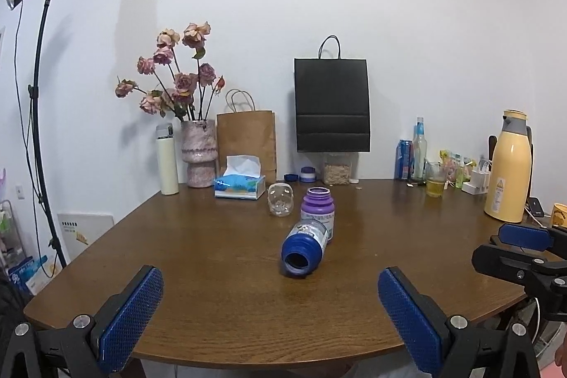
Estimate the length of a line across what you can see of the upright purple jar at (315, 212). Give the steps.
True span ≈ 6.1 cm
Edge pixels: (301, 212), (334, 214)
Span in pixels = √((334 − 301)² + (214 − 212)²) = 33 px
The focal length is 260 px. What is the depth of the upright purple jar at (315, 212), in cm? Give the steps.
Distance = focal length × true span / span in pixels = 260 × 6.1 / 33 = 48.1 cm
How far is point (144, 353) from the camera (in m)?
0.214
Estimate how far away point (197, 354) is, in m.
0.224
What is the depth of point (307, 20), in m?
0.806
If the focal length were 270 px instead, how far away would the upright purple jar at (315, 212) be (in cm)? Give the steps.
Distance = focal length × true span / span in pixels = 270 × 6.1 / 33 = 49.9 cm
